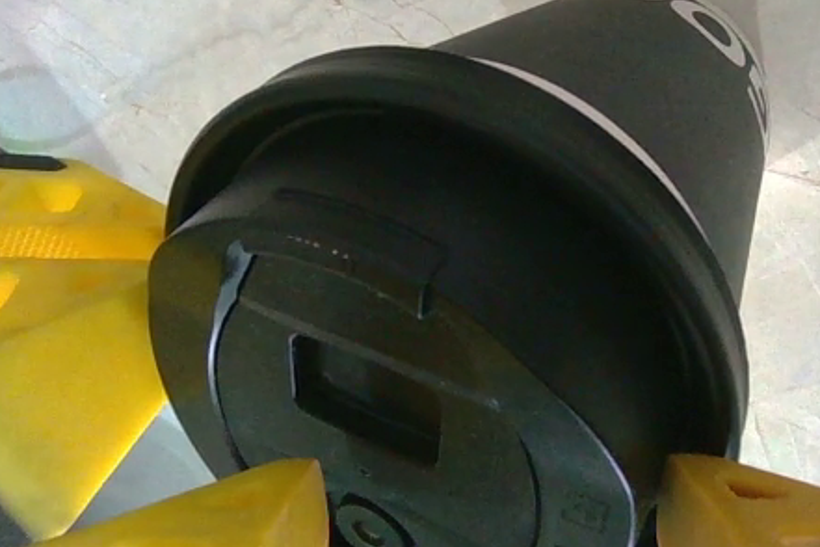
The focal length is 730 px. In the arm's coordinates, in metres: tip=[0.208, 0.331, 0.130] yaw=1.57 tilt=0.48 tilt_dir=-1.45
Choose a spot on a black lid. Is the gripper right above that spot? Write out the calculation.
Black lid: pixel (452, 387)
Going straight down, the gripper lands at: (492, 497)
Offset right in the image ≈ -0.003 m
Offset up in the image ≈ 0.021 m
Image right, in the arm's axes = (cos(yaw), sin(yaw)) = (cos(1.57), sin(1.57)) = (0.001, 1.000)
Image up, in the arm's axes = (-sin(yaw), cos(yaw)) = (-1.000, 0.001)
Move = offset right × image right + offset up × image up = -0.003 × (0.001, 1.000) + 0.021 × (-1.000, 0.001) = (-0.021, -0.003) m
Target = tip + move = (0.208, 0.331) + (-0.021, -0.003) = (0.187, 0.328) m
Length of the move = √((-0.021)² + (-0.003)²) = 0.021 m
Lined up (within 0.02 m)? 0.021 ≥ 0.02, so no
